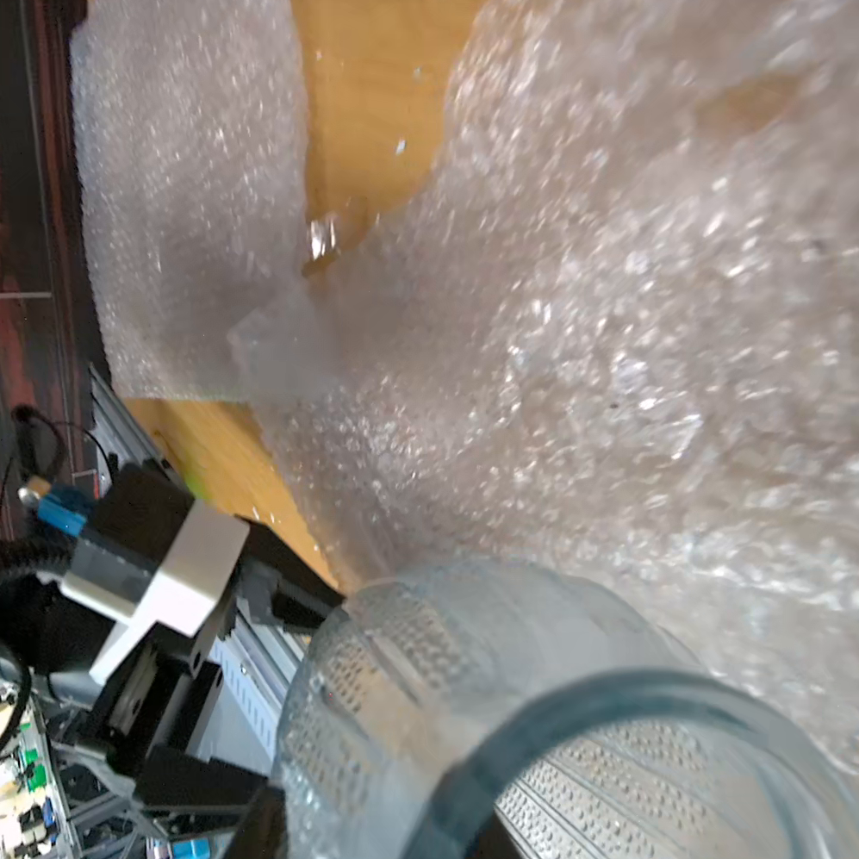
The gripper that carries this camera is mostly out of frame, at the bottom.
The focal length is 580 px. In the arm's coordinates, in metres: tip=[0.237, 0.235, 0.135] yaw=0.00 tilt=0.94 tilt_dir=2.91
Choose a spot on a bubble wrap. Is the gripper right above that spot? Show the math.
Bubble wrap: at (189, 91)
Going straight down, the gripper lands at: (697, 601)
Gap right in the image ≈ -0.326 m
Gap up in the image ≈ 0.197 m
Image right, in the arm's axes = (cos(yaw), sin(yaw)) = (cos(0.00), sin(0.00)) = (1.000, 0.000)
Image up, in the arm's axes = (-sin(yaw), cos(yaw)) = (0.000, 1.000)
Move = gap right · image right + gap up · image up = -0.326 · (1.000, 0.000) + 0.197 · (0.000, 1.000) = (-0.326, 0.197) m
Goal = tip + move = (0.237, 0.235) + (-0.326, 0.197) = (-0.089, 0.432) m
Length of the move = √((-0.326)² + 0.197²) = 0.381 m
Lined up (within 0.02 m)? 0.381 ≥ 0.02, so no
